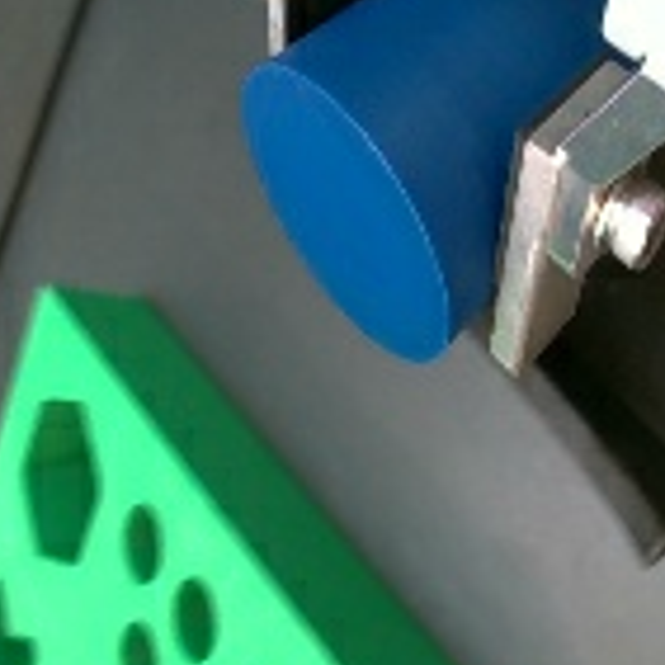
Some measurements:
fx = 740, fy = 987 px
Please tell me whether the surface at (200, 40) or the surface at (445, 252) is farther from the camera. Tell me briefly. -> It would be the surface at (200, 40).
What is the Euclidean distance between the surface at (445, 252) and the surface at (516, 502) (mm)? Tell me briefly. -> I'd say 133 mm.
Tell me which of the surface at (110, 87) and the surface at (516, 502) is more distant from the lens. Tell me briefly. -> The surface at (110, 87) is further.
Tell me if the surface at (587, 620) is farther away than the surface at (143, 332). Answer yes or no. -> No
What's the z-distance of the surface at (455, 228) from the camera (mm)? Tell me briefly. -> Its depth is about 122 mm.
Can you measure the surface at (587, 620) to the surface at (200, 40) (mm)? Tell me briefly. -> 239 mm or so.
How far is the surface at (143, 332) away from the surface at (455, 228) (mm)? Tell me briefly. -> They're about 222 mm apart.
